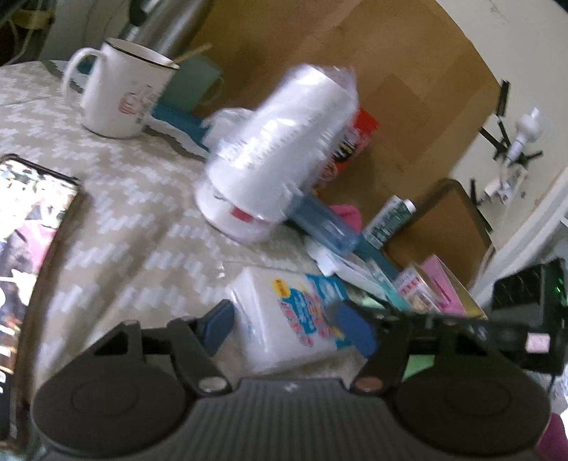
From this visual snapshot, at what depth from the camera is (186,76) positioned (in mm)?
362

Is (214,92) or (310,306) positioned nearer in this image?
(310,306)

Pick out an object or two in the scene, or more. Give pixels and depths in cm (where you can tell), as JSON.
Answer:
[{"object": "tube", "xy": [391, 220], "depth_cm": 54.5}, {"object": "white tissue pack", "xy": [280, 319], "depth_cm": 14.6}, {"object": "phone", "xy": [32, 227]}, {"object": "patterned tablecloth", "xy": [135, 199], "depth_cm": 16.3}, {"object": "pink cloth", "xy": [346, 213]}, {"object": "white mug", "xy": [121, 89], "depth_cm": 16.7}]

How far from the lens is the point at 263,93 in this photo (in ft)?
1.508

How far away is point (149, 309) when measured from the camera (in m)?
0.124

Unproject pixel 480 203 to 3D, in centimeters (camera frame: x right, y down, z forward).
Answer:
(53.5, -11.8, 60.1)

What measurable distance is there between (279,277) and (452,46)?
0.624 meters

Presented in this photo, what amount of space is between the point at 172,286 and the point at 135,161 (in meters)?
0.128

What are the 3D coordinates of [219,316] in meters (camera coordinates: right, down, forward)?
(-0.035, 0.035, 0.122)

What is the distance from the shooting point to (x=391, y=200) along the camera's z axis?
1.858 feet

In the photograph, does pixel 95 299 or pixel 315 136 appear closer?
pixel 95 299

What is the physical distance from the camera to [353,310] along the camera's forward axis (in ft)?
0.431

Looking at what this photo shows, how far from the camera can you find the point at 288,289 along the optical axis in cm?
16.6

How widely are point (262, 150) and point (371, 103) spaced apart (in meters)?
0.400

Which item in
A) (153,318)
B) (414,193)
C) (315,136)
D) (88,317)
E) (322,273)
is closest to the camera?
(88,317)

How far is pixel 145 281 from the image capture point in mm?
133

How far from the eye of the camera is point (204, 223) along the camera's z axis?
0.687 feet

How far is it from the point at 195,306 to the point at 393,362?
0.385 ft
